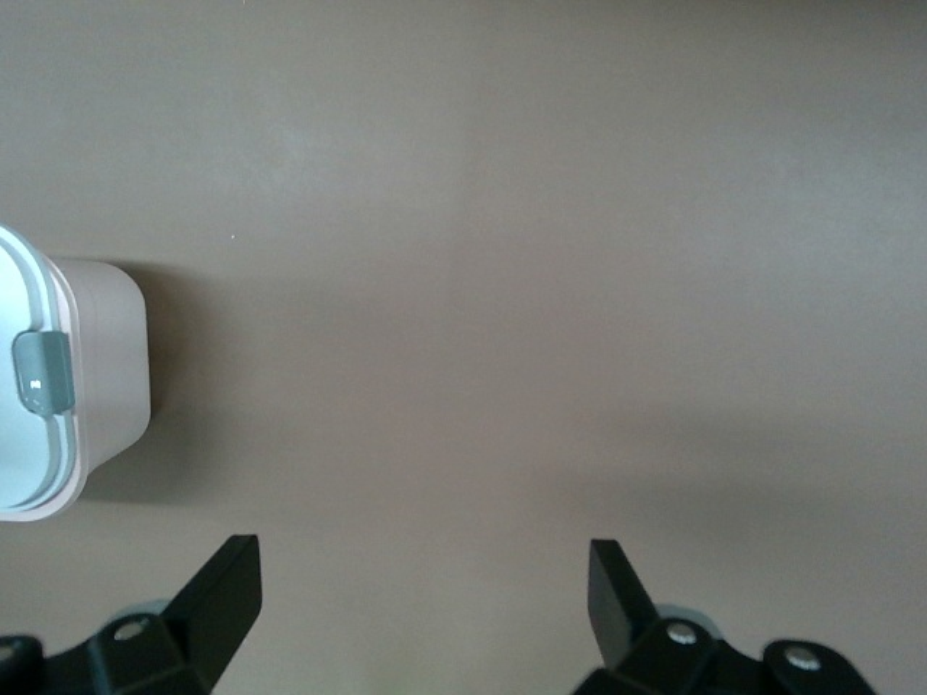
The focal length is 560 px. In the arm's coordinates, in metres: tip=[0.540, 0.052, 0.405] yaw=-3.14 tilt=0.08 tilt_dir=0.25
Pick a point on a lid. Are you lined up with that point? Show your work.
Lid: at (36, 382)
Going straight down, the gripper lands at: (483, 354)
Error right in the picture ≈ -0.312 m
Error up in the picture ≈ 0.007 m (measured in the arm's xy plane; from this camera angle, the point appears below the landing spot)
Picture right, in the arm's axes = (cos(yaw), sin(yaw)) = (cos(-3.14), sin(-3.14)) = (-1.000, -0.002)
Picture up, in the arm's axes = (-sin(yaw), cos(yaw)) = (0.002, -1.000)
Move = error right × picture right + error up × picture up = -0.312 × (-1.000, -0.002) + 0.007 × (0.002, -1.000) = (0.312, -0.006) m
Target = tip + move = (0.540, 0.052) + (0.312, -0.006) = (0.852, 0.046) m
Distance to move = √(0.312² + (-0.006)²) = 0.312 m
Lined up (within 0.02 m)? 0.312 ≥ 0.02, so no
